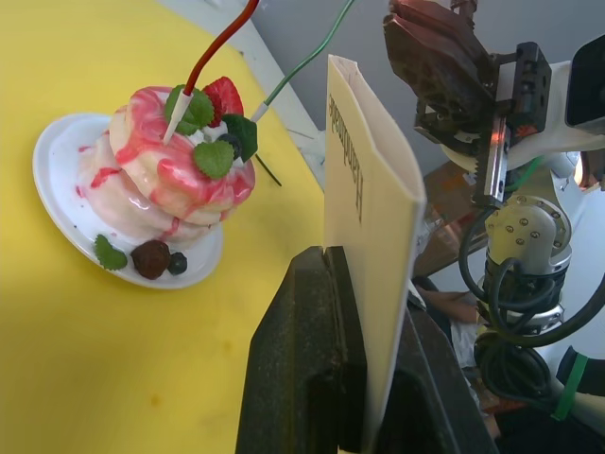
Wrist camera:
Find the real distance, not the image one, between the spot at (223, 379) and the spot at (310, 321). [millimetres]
around 168 mm

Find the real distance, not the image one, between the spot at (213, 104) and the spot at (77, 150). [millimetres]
around 82 mm

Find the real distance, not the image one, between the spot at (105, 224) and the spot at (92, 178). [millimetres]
around 25 mm

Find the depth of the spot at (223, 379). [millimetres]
around 209 mm

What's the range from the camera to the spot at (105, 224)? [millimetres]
around 186 mm

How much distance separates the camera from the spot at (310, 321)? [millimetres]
around 63 mm

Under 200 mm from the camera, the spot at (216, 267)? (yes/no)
no

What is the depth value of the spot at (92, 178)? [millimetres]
around 188 mm

